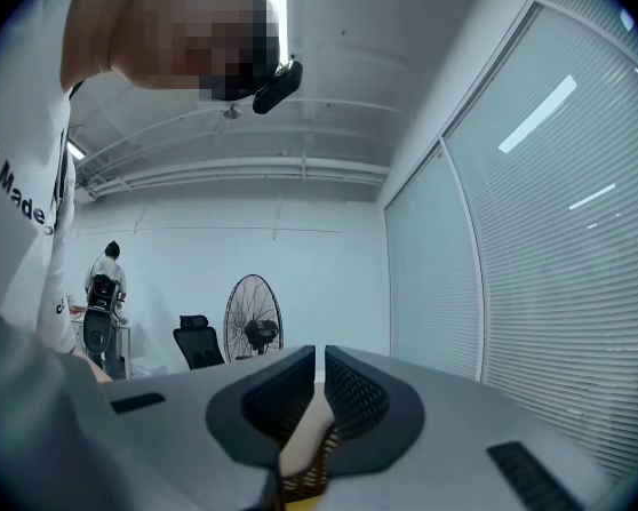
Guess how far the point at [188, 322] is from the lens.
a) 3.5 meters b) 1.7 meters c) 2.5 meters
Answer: b) 1.7 meters
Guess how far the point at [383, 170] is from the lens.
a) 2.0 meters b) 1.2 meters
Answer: a) 2.0 meters
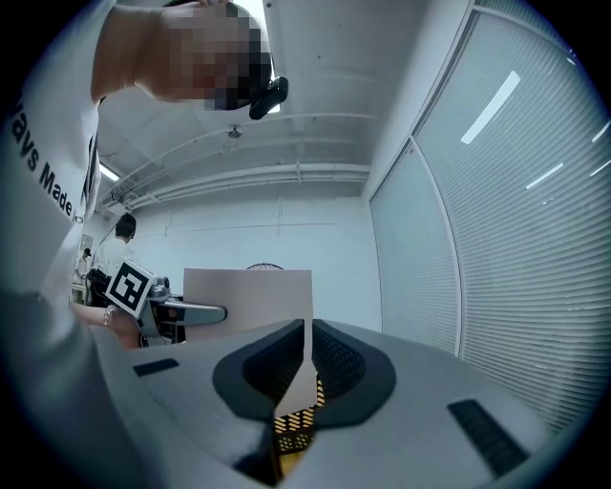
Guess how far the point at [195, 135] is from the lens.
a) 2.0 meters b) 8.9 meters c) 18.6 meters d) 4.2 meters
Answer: a) 2.0 meters
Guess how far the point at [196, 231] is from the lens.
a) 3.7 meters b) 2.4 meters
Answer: b) 2.4 meters
